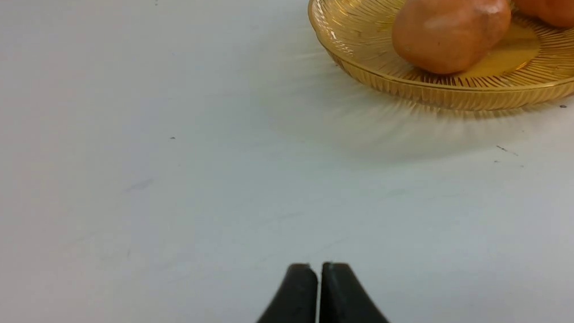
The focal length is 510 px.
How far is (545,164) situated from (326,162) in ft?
0.429

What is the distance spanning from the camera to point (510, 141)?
31.9cm

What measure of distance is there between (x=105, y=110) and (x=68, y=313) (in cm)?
18.7

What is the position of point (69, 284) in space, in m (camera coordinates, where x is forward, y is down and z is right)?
(0.285, 0.067, -0.118)

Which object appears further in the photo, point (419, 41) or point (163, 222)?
point (419, 41)

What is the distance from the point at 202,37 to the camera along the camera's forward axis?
0.487 metres

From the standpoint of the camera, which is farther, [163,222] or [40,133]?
[40,133]

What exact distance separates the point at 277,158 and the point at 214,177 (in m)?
0.043

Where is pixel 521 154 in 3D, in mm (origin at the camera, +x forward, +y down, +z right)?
(309, -4, 142)

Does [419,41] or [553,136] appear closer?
[553,136]

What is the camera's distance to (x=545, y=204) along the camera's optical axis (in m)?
0.276

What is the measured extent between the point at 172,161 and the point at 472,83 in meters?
0.218

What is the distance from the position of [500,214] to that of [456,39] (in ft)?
0.443

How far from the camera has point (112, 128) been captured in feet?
1.290

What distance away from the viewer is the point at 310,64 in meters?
0.425

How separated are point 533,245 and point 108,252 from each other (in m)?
0.231

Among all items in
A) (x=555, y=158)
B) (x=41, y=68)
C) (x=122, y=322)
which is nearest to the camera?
(x=122, y=322)

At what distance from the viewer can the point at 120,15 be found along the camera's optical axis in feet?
1.790

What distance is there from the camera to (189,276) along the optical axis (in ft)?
0.908

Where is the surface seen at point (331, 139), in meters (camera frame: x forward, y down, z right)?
(0.348, -0.015, 0.030)

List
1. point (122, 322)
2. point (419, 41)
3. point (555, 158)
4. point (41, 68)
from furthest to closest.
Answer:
point (41, 68) > point (419, 41) > point (555, 158) > point (122, 322)

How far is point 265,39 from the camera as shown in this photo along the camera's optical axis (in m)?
0.470

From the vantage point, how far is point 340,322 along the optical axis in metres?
0.087
